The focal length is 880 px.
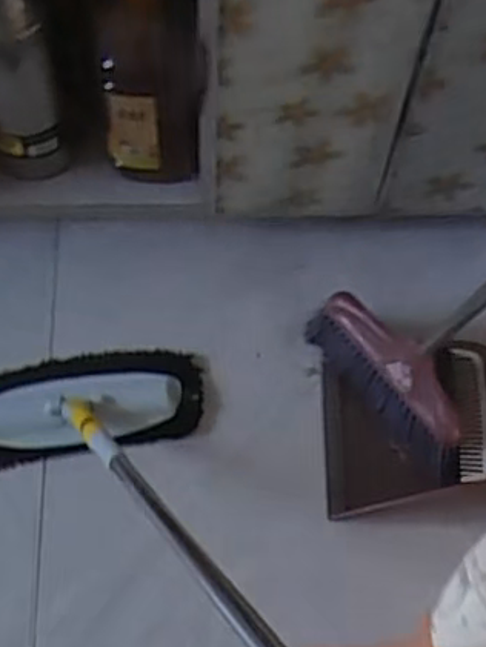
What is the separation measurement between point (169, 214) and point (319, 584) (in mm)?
677

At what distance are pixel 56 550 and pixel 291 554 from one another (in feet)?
1.182

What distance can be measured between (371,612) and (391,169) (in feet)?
2.219

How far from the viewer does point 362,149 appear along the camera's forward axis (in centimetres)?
137.7

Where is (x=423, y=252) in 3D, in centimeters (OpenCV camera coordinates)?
(31.2, -11.5, 159.5)

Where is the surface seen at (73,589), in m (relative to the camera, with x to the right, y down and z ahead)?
(-0.256, 0.400, 1.275)

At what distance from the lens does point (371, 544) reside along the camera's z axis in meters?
1.323

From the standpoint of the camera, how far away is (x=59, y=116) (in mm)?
1484

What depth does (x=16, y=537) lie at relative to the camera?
130.6 cm

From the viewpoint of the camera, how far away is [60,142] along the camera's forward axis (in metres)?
1.520

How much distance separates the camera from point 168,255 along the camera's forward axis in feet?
5.346

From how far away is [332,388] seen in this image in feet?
4.742

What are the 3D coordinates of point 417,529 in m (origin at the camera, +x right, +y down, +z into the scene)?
(0.264, 0.313, 1.317)

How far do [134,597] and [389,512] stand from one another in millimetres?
406

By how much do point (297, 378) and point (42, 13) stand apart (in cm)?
65.4

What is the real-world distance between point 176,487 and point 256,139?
533 mm

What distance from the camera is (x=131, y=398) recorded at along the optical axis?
139.9 cm

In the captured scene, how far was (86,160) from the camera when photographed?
1.561 meters
